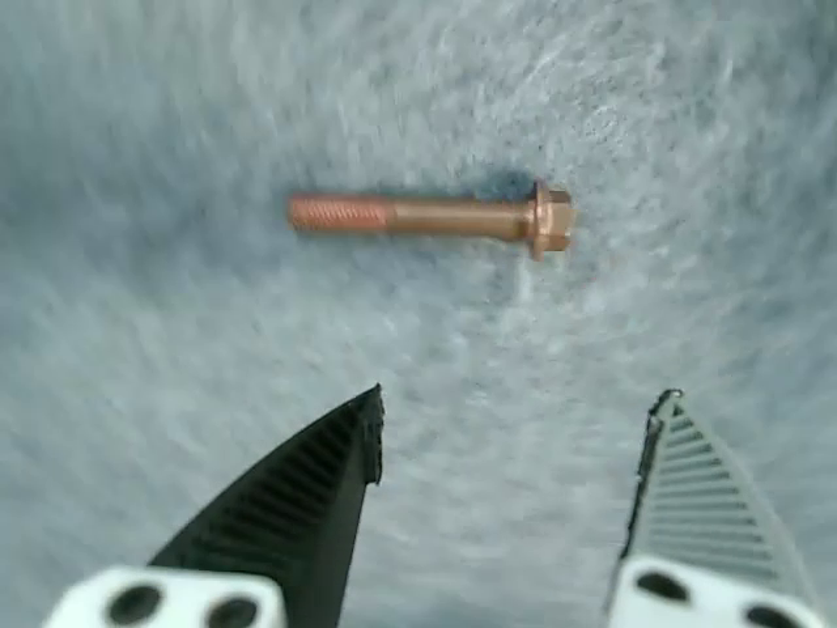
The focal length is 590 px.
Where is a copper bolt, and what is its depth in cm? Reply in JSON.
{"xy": [427, 215], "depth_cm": 15.2}
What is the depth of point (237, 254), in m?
0.166
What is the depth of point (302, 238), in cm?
16.4
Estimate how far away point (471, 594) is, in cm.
20.8
